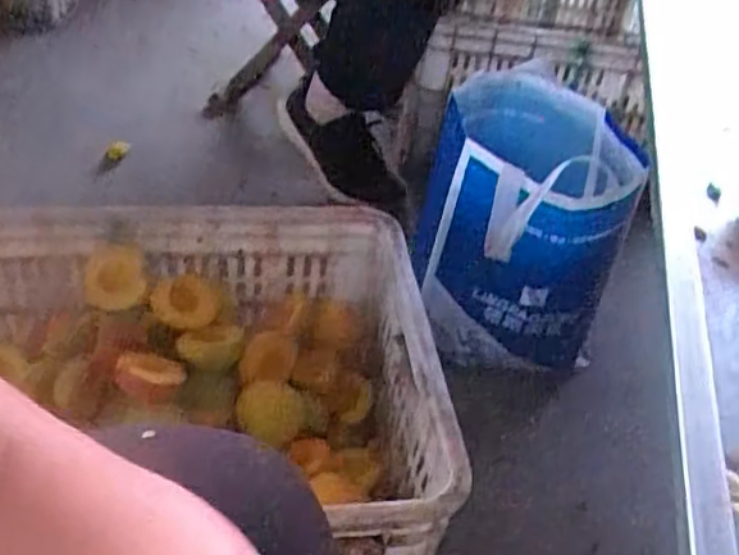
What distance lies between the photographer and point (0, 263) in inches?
30.29

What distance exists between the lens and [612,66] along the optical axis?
1.319 metres

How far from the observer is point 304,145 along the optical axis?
141.8 cm

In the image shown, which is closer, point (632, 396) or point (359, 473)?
point (359, 473)

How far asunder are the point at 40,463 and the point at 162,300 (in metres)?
0.548

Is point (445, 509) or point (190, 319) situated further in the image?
point (190, 319)

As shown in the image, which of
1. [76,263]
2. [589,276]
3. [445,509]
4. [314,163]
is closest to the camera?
[445,509]

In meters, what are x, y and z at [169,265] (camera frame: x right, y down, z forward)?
(-0.212, -0.012, 0.832)

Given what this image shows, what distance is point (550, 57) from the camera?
132.8 centimetres

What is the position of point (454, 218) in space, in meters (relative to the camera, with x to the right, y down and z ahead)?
(0.100, -0.069, 0.929)

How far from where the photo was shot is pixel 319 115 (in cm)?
131.4

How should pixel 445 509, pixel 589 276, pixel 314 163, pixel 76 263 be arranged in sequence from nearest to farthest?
pixel 445 509
pixel 76 263
pixel 589 276
pixel 314 163

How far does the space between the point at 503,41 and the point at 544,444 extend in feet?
2.158

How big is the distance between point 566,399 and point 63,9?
138.6 centimetres

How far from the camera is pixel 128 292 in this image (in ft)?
2.568

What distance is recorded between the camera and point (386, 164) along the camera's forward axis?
4.606ft

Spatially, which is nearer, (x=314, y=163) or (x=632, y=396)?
(x=632, y=396)

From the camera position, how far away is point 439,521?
588 millimetres

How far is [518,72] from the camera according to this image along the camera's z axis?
1.115 metres

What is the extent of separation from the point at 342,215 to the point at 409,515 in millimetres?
359

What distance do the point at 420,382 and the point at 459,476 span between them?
4.37 inches

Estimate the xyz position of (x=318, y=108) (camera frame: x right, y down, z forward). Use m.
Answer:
(-0.084, -0.279, 1.297)

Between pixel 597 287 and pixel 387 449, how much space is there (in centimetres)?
34.6
